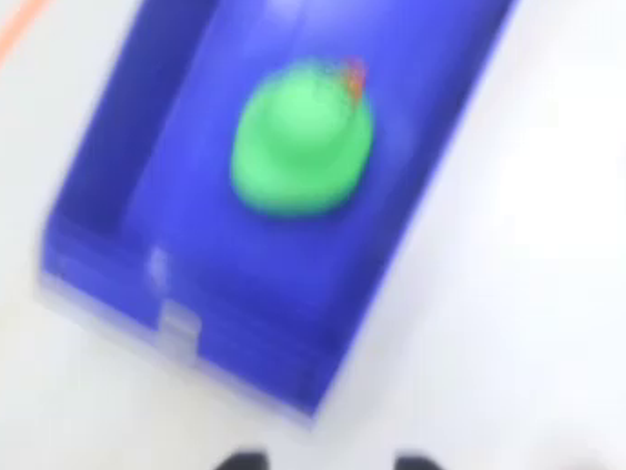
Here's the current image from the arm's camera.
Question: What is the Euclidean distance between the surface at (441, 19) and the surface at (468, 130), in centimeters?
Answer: About 5.0 cm apart.

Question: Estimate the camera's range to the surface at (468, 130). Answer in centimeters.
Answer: 28.4 cm from the camera.

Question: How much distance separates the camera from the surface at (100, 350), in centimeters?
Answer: The surface at (100, 350) sits about 27.4 cm away.

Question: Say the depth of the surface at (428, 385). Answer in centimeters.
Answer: Maybe 25.5 cm.

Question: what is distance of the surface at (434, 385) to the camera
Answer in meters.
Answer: Close to 0.255 m.

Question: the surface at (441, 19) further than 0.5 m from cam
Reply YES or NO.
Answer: NO

